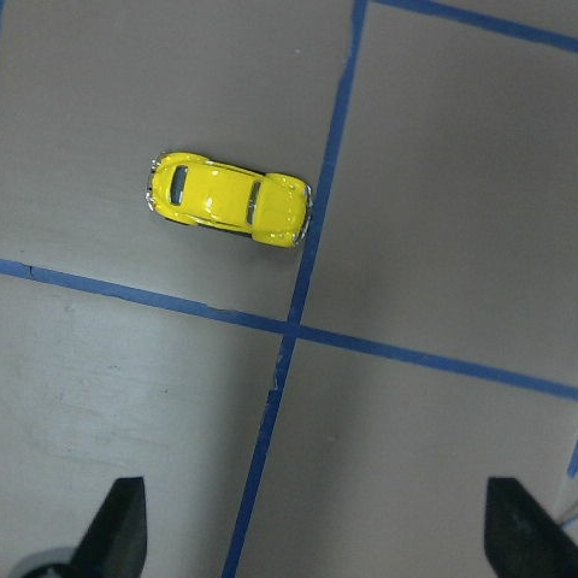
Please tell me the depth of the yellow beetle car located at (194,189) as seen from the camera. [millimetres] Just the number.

361

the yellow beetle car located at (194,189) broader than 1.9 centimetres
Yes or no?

yes

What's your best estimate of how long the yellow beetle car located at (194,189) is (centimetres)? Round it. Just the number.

11

